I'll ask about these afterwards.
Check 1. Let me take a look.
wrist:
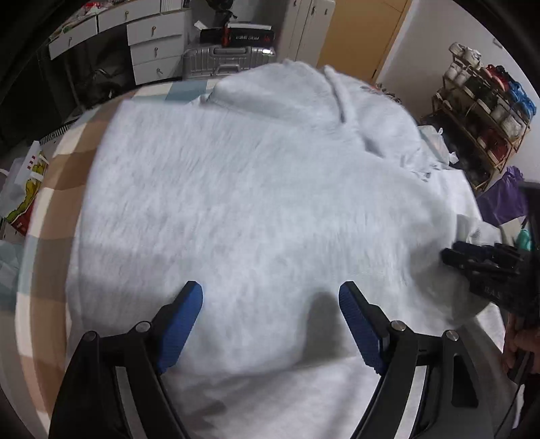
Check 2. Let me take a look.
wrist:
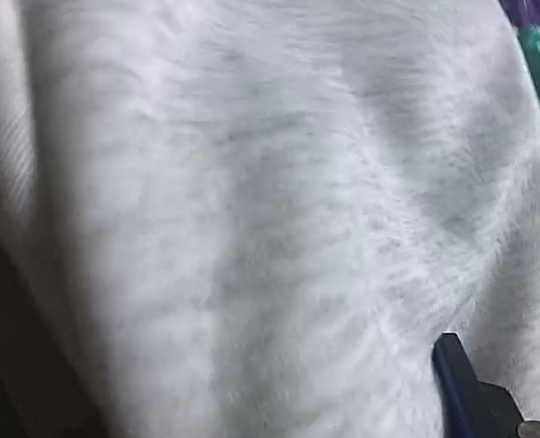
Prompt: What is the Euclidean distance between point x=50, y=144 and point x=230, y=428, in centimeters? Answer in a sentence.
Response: They're about 5.5 centimetres apart.

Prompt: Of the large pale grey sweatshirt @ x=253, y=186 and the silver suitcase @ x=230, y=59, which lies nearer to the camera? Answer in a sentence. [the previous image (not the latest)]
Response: The large pale grey sweatshirt is closer to the camera.

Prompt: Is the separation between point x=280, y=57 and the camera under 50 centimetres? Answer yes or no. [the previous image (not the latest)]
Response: no

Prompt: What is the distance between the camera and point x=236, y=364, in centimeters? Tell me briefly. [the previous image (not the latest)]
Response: About 9.2 centimetres from the camera.

